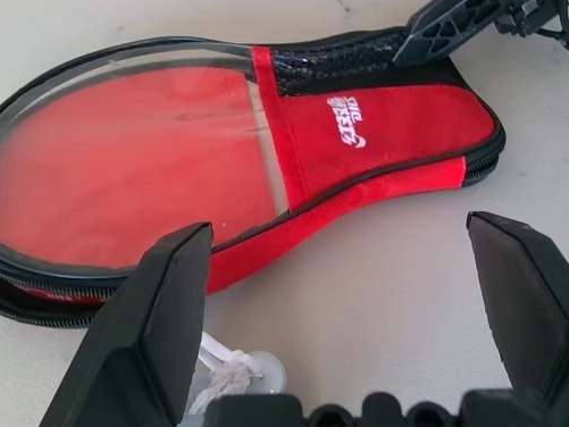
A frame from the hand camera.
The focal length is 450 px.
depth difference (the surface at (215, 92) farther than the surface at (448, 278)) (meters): 0.055
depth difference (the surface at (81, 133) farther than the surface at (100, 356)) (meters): 0.189
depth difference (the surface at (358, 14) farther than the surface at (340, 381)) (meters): 0.170
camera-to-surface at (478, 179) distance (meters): 0.245
